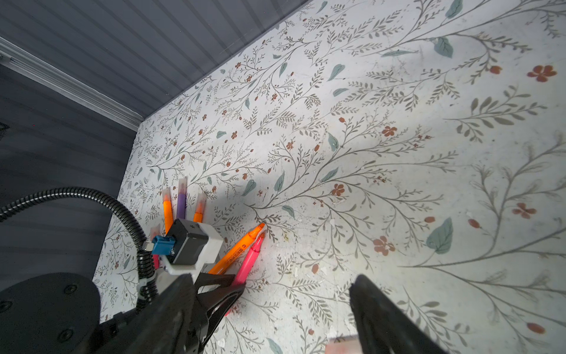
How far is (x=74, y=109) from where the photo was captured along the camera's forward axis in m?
0.642

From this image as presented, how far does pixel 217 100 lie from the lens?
49.2cm

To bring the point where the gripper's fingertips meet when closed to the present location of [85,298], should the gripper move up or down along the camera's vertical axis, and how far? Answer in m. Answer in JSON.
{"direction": "down", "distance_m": 0.030}

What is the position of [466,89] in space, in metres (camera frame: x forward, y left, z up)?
(0.211, -0.206, 0.083)

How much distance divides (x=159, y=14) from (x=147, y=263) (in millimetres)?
551

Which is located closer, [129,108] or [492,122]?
[492,122]

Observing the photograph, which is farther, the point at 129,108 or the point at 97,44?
the point at 129,108

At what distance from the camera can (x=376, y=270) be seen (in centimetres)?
20.4

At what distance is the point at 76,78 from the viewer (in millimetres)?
631

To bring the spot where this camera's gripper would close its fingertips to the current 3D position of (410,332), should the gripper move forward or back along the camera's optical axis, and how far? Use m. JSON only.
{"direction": "back", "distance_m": 0.034}

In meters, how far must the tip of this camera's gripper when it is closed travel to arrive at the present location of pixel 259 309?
0.202

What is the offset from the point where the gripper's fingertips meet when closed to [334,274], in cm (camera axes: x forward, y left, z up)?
(12.9, -7.1, -5.7)

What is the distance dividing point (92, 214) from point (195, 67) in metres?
0.531

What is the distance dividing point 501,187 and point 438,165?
1.83 inches

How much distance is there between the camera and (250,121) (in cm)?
39.6

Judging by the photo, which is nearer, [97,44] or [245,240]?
[245,240]

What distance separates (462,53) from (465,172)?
0.437 ft

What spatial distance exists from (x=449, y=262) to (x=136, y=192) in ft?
2.225

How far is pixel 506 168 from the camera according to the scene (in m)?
0.175

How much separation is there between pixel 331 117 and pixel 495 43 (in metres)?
0.179

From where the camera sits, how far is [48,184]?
0.556 m

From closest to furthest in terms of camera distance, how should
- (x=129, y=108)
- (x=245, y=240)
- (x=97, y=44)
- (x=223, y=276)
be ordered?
(x=223, y=276), (x=245, y=240), (x=97, y=44), (x=129, y=108)

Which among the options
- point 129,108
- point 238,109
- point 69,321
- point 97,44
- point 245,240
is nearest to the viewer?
point 69,321

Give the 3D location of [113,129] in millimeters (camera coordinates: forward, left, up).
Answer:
(719, 578, 145)

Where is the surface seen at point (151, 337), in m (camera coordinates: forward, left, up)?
(0.064, 0.039, -0.050)

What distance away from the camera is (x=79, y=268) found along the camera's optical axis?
566 millimetres

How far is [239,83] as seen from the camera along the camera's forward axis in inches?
18.09
